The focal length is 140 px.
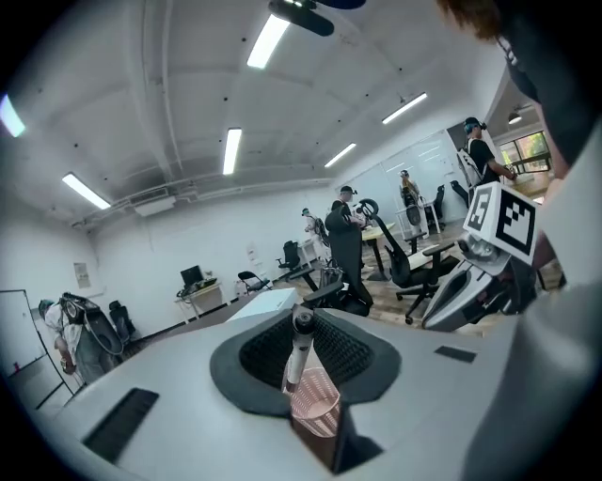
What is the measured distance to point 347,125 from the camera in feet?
11.59

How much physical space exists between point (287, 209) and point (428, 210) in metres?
4.14

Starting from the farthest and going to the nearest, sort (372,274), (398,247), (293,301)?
(372,274) → (398,247) → (293,301)

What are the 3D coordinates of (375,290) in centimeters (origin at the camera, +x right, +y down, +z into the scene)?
(102.3, 70.6, 177.3)

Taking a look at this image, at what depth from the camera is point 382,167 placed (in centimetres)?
383.7

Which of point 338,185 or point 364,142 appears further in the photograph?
point 338,185

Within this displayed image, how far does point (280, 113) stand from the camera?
2.53 m

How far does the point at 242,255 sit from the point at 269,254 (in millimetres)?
773

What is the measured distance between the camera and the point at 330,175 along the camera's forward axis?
17.796ft

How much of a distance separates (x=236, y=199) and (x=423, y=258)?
4.32 meters

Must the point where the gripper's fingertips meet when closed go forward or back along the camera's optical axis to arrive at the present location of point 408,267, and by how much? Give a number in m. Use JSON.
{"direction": "forward", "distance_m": 0.837}

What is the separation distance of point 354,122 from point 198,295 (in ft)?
20.02

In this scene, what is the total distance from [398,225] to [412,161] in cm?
195.4

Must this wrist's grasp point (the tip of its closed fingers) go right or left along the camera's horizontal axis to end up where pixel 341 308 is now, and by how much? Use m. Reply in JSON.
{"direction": "right", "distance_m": 0.231}

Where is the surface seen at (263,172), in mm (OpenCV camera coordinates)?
(-1177, -2105, 4088)

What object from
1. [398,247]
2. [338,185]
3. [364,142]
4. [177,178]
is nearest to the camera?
[398,247]

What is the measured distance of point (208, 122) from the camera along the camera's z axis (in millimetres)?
1984

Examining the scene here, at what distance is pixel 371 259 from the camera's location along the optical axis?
299.2cm

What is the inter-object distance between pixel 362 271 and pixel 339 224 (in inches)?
77.46

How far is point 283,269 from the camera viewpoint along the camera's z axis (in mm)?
4142

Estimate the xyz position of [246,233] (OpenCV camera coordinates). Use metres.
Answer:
(-1.538, -0.182, 3.829)

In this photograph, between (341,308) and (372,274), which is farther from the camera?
(372,274)

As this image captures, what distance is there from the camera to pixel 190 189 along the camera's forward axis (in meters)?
2.82

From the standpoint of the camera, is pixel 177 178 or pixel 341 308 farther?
pixel 177 178

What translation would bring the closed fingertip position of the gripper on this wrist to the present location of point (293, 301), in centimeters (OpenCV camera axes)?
(-4.6, 24.8, 55.4)

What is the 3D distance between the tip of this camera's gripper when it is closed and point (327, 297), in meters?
0.72

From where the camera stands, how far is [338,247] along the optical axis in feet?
3.83
